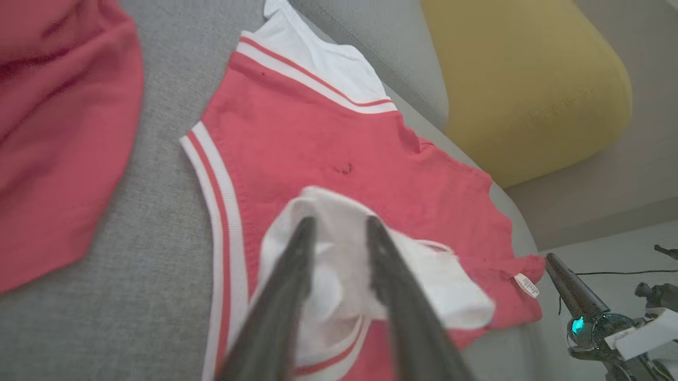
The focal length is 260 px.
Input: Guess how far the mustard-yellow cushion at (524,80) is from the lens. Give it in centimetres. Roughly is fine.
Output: The mustard-yellow cushion at (524,80) sits about 58 cm away.
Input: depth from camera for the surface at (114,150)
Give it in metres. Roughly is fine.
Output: I'd estimate 0.10 m.
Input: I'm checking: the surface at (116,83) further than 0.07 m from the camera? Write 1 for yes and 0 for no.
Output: 1
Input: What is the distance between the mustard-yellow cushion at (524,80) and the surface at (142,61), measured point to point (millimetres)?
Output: Somewhere around 729 mm.
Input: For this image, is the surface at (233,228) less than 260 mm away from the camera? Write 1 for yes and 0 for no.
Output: 1
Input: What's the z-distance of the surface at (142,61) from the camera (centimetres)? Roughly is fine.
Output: Roughly 12 cm.
